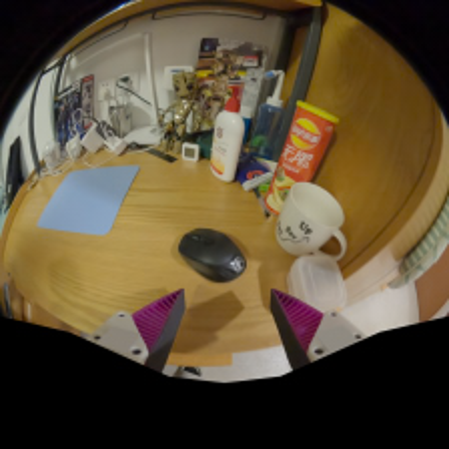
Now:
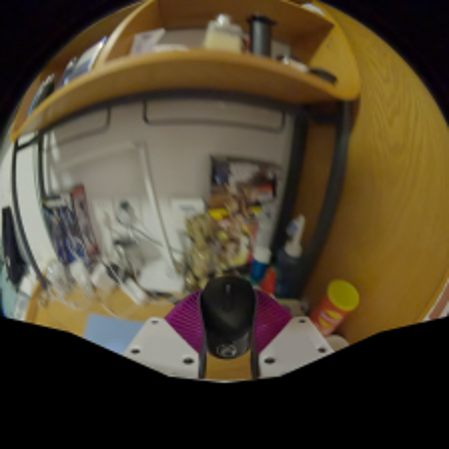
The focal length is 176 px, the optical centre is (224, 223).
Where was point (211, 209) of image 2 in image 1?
[198, 70]
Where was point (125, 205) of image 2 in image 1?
[125, 79]
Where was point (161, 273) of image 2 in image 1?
[145, 132]
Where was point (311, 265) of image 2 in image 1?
[293, 120]
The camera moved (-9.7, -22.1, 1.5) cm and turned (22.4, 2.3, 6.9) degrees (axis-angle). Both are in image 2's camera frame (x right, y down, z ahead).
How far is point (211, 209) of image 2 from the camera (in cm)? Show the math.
Same point in image 1: (198, 70)
Lens distortion: too large to triangulate
Depth by eye ~ 45.0 cm
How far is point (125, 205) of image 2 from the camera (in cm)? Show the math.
Same point in image 1: (125, 79)
Lens distortion: too large to triangulate
Depth by eye ~ 46.4 cm
